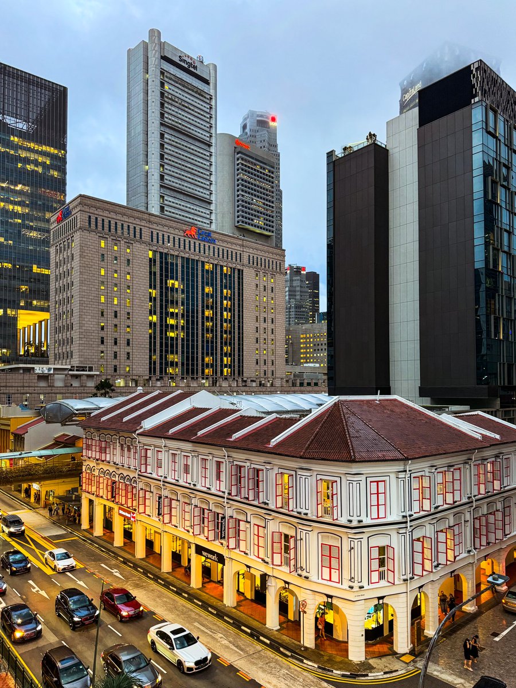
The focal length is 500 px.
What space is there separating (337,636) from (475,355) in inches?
1917

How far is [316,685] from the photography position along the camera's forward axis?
94.4ft

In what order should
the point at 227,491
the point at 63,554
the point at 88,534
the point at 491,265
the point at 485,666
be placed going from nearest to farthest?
the point at 485,666 → the point at 227,491 → the point at 63,554 → the point at 88,534 → the point at 491,265

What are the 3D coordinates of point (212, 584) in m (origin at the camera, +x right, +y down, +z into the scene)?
(-3.98, 21.30, 44.44)

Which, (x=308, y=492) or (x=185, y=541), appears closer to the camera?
(x=308, y=492)

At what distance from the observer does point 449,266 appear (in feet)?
248

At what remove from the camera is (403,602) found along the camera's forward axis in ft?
106

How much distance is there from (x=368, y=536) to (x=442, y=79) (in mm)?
74532

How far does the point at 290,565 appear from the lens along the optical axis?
34.0 m

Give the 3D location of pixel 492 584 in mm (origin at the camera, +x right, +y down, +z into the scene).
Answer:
(10262, 10513, 21938)

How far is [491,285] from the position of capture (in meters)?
71.9

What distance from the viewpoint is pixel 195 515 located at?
4319cm

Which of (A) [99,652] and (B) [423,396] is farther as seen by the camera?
(B) [423,396]

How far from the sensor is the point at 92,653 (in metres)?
32.6

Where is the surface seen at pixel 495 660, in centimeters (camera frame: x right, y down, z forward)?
(1482, 1980, 3138)

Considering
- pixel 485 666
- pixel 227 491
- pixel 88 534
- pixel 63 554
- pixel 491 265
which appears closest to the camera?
pixel 485 666

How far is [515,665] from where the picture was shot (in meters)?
30.8

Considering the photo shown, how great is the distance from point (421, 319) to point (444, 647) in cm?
5324

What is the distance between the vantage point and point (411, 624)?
3491 cm

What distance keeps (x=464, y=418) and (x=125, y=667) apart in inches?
1438

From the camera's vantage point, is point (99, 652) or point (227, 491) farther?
point (227, 491)

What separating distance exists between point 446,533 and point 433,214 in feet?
181

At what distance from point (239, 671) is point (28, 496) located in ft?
199
